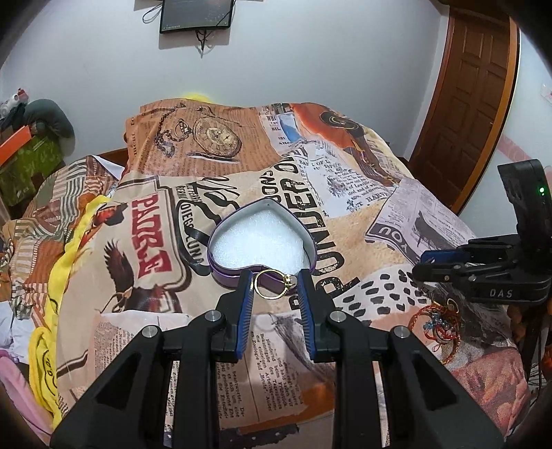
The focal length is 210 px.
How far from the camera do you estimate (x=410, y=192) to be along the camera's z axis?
33.6 centimetres

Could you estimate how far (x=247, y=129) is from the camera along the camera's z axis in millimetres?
570

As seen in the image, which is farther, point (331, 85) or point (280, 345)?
point (331, 85)

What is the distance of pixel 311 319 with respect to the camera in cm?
7.9

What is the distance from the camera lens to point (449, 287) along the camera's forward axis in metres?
0.16

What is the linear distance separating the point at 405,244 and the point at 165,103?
63.1cm

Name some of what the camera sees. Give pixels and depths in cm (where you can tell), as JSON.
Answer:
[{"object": "gold ring", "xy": [288, 279]}, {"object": "purple heart-shaped tin", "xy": [224, 273], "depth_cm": 17.7}]

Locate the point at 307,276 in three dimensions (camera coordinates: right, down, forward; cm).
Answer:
(1.7, 2.9, 11.2)

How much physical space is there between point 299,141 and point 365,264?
0.48m

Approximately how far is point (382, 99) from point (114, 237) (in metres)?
1.96

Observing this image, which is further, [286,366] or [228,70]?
[228,70]

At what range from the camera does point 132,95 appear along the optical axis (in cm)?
88.6

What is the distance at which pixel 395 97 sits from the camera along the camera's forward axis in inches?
55.94

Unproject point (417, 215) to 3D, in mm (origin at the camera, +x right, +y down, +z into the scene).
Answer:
(216, -11, 273)

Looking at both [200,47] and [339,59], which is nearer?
[200,47]

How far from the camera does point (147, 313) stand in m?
0.14

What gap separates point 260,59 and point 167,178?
111.2cm

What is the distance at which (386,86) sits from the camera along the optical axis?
4.357 feet
